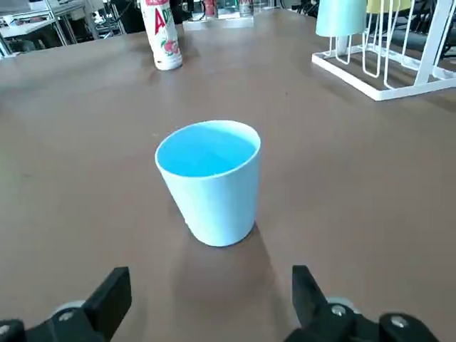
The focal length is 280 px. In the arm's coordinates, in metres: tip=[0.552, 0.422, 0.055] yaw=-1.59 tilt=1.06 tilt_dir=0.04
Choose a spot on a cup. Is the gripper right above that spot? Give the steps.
Cup: pixel (210, 182)
Spot straight below the gripper: (225, 313)
Error right in the image ≈ 0.000 m
Error up in the image ≈ 0.045 m
Image right, in the arm's axes = (cos(yaw), sin(yaw)) = (cos(-1.59), sin(-1.59)) = (-0.019, -1.000)
Image up, in the arm's axes = (-sin(yaw), cos(yaw)) = (1.000, -0.019)
Move = error right × image right + error up × image up = 0.000 × (-0.019, -1.000) + 0.045 × (1.000, -0.019) = (0.045, -0.001) m
Target = tip + move = (0.552, 0.422) + (0.045, -0.001) = (0.597, 0.421) m
Length of the move = √(0.045² + (-0.001)²) = 0.045 m
Lined up (within 0.02 m)? 0.045 ≥ 0.02, so no
